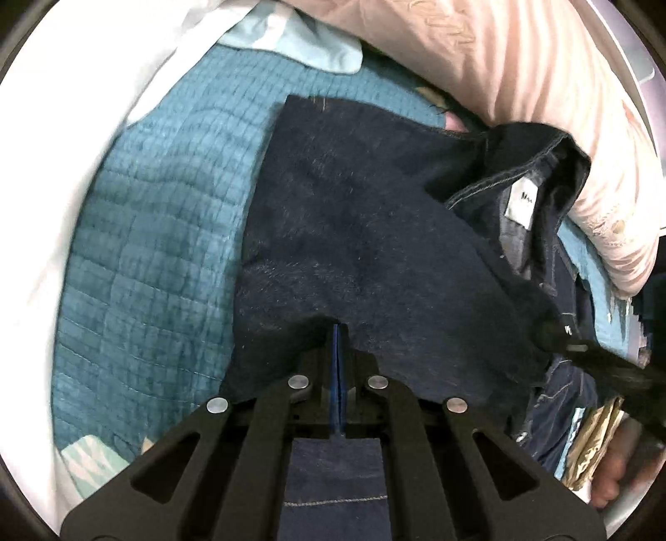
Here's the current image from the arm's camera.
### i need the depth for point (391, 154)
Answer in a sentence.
I'd estimate 0.151 m.

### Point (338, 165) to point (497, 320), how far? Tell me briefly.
Around 0.145 m, point to point.

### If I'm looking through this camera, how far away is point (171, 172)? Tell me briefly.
Maybe 0.120 m.

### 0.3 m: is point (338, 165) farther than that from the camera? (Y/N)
N.

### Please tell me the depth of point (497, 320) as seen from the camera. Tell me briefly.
Approximately 0.148 m.

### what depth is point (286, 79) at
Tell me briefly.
Depth: 0.151 m.

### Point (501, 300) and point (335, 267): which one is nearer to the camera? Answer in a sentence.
That's point (335, 267).

